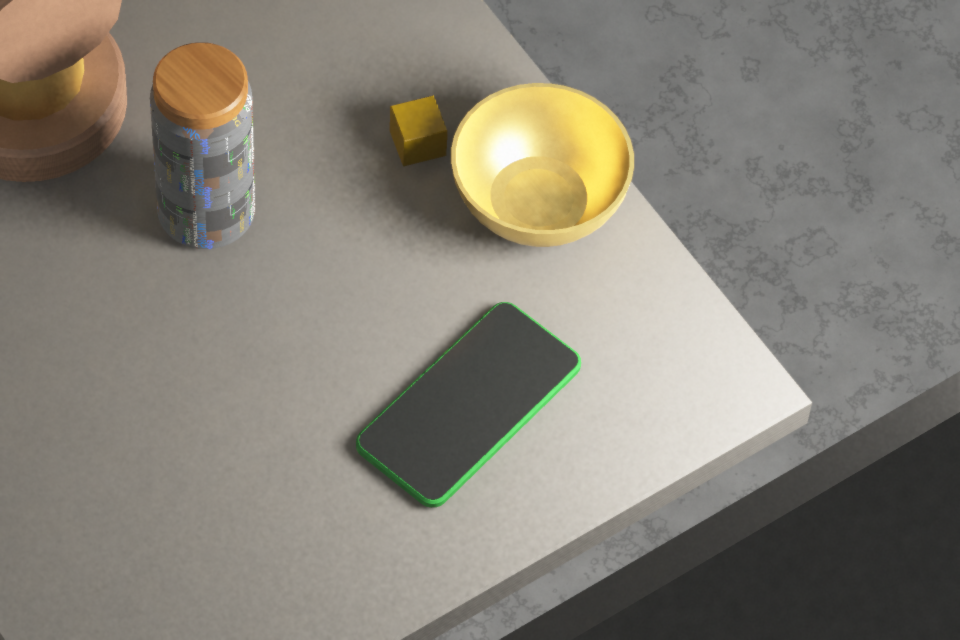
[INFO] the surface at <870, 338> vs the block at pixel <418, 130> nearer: The block at pixel <418, 130>
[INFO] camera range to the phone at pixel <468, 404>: 2.22 meters
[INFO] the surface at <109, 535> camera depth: 2.17 meters
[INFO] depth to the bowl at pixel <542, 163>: 2.32 meters
